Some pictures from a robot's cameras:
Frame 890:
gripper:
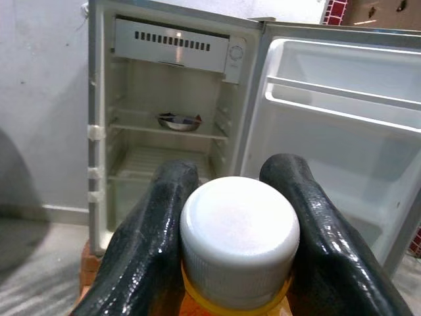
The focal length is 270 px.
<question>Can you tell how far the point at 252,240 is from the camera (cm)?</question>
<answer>6.0 centimeters, roughly.</answer>
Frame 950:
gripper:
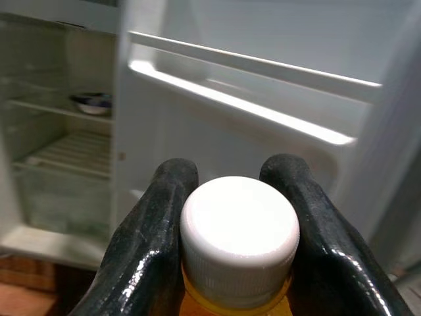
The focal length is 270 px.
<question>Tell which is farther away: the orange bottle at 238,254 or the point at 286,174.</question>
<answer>The point at 286,174 lies farther out.</answer>
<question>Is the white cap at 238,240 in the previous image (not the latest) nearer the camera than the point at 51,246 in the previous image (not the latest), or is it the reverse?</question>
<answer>Looks like the white cap at 238,240 in the previous image (not the latest).</answer>
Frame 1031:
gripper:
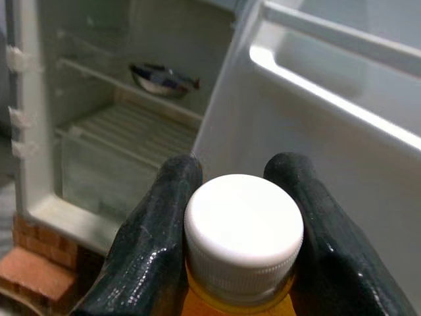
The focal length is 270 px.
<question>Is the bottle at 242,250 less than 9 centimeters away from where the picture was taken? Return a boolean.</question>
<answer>True</answer>
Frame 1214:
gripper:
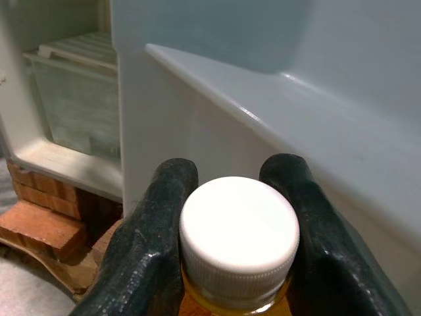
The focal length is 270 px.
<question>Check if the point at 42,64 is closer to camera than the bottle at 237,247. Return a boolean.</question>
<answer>False</answer>
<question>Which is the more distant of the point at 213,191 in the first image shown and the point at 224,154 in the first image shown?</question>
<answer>I think the point at 224,154 in the first image shown.</answer>
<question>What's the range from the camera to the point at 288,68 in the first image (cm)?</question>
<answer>63.9 centimeters.</answer>
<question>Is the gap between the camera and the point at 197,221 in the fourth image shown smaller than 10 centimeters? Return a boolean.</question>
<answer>True</answer>
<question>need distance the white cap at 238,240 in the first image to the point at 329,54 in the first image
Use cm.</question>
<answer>I get 64.8 centimeters.</answer>
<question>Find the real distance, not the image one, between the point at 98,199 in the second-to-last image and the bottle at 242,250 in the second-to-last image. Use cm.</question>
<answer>Looks like 75.6 centimeters.</answer>
